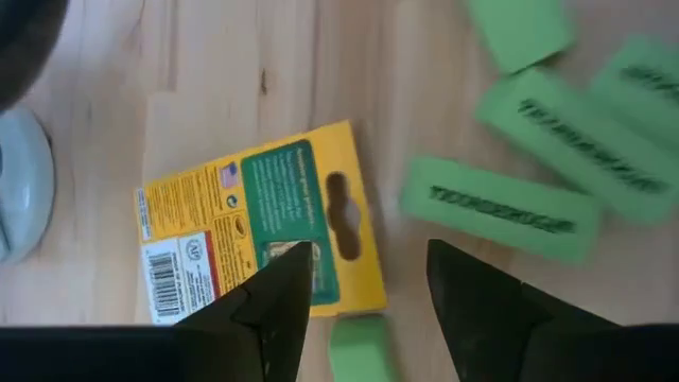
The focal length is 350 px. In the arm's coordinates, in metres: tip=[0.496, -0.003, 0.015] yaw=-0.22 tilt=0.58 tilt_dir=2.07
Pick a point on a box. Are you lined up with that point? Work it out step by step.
Box: at (255, 229)
Going straight down, the gripper lands at: (392, 249)
Gap right in the image ≈ -0.055 m
Gap up in the image ≈ 0.007 m
Image right, in the arm's axes = (cos(yaw), sin(yaw)) = (cos(-0.22), sin(-0.22)) = (0.976, -0.218)
Image up, in the arm's axes = (-sin(yaw), cos(yaw)) = (0.218, 0.976)
Move = gap right × image right + gap up × image up = -0.055 × (0.976, -0.218) + 0.007 × (0.218, 0.976) = (-0.052, 0.019) m
New position = tip + move = (0.496, -0.003) + (-0.052, 0.019) = (0.444, 0.016) m
Distance to move = √((-0.052)² + 0.019²) = 0.055 m
Lined up (within 0.02 m)? 0.055 ≥ 0.02, so no
